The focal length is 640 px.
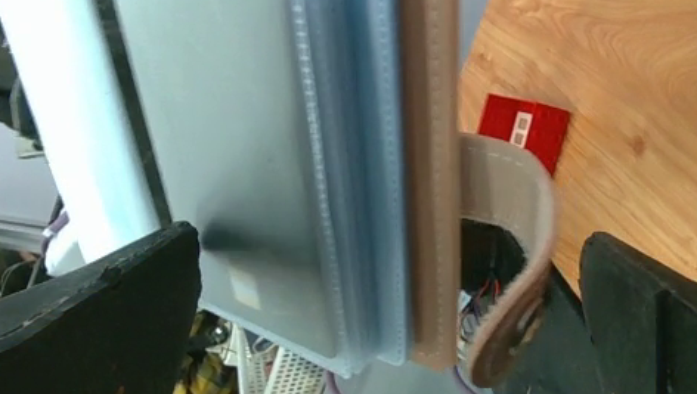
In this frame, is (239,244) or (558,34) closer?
(239,244)

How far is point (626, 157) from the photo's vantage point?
1.370ft

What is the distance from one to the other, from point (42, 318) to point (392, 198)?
63mm

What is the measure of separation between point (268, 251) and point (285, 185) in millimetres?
20

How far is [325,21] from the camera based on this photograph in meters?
0.109

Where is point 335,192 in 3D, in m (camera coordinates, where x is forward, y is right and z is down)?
(0.125, -0.002, -0.001)

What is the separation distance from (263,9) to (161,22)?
0.101 ft

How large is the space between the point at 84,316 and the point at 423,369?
60.9 centimetres

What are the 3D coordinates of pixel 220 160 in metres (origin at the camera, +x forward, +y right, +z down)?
(0.139, -0.027, -0.008)

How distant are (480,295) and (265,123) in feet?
1.527

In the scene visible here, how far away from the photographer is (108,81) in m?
0.152

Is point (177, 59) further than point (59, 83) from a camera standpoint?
No

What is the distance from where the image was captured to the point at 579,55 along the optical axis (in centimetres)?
49.7

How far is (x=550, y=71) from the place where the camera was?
1.762 feet

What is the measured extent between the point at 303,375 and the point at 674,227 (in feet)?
2.361

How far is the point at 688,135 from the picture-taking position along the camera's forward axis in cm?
36.5

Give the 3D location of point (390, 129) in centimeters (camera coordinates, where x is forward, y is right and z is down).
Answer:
(12.0, 0.8, -1.3)

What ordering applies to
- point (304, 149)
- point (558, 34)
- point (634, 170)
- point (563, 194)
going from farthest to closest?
point (558, 34), point (563, 194), point (634, 170), point (304, 149)

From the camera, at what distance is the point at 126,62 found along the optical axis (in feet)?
0.479

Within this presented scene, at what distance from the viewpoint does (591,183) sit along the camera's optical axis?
17.82 inches

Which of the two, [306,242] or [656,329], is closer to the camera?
[656,329]

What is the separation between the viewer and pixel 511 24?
62.8 cm

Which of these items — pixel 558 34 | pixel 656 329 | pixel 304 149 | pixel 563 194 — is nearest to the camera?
pixel 656 329
